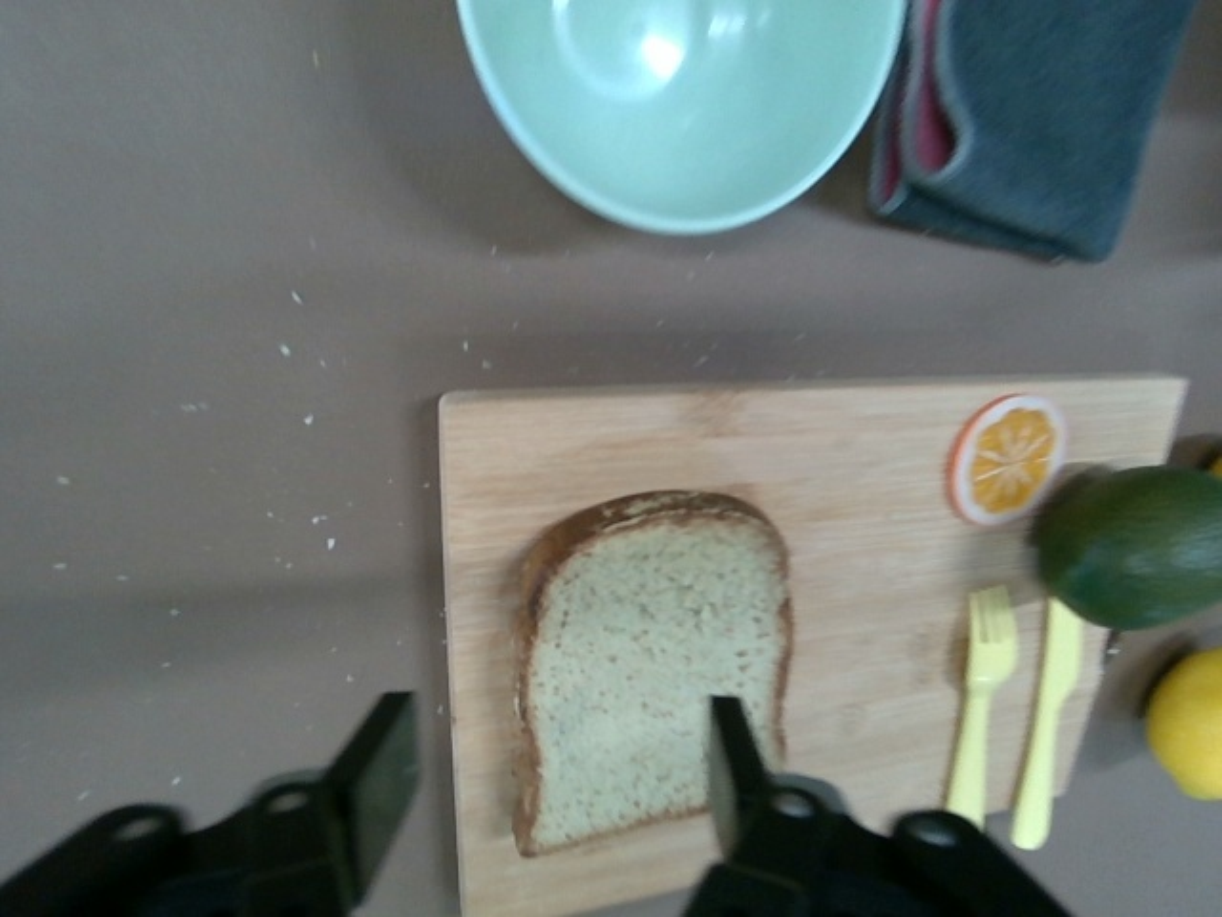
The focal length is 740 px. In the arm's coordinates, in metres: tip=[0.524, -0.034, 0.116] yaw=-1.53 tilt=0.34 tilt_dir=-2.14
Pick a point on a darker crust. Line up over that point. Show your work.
Darker crust: pixel (533, 650)
Spot straight below the gripper: (497, 543)
Offset right in the picture ≈ 0.009 m
Offset up in the picture ≈ -0.035 m
Picture right, in the arm's axes = (cos(yaw), sin(yaw)) = (cos(-1.53), sin(-1.53)) = (0.041, -0.999)
Picture up, in the arm's axes = (-sin(yaw), cos(yaw)) = (0.999, 0.041)
Move = offset right × picture right + offset up × picture up = 0.009 × (0.041, -0.999) + (-0.035) × (0.999, 0.041) = (-0.035, -0.010) m
Goal = tip + move = (0.524, -0.034) + (-0.035, -0.010) = (0.489, -0.044) m
Distance to move = √((-0.035)² + (-0.010)²) = 0.036 m
Lined up already (within 0.02 m)? 0.036 ≥ 0.02, so no
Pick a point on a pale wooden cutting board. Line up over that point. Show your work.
Pale wooden cutting board: pixel (841, 459)
Spot straight below the gripper: (497, 543)
Offset right in the picture ≈ 0.135 m
Offset up in the picture ≈ 0.020 m
Picture right, in the arm's axes = (cos(yaw), sin(yaw)) = (cos(-1.53), sin(-1.53)) = (0.041, -0.999)
Picture up, in the arm's axes = (-sin(yaw), cos(yaw)) = (0.999, 0.041)
Move = offset right × picture right + offset up × picture up = 0.135 × (0.041, -0.999) + 0.020 × (0.999, 0.041) = (0.026, -0.134) m
Goal = tip + move = (0.524, -0.034) + (0.026, -0.134) = (0.550, -0.168) m
Distance to move = √(0.026² + (-0.134)²) = 0.136 m
Lined up already (within 0.02 m)? 0.136 ≥ 0.02, so no
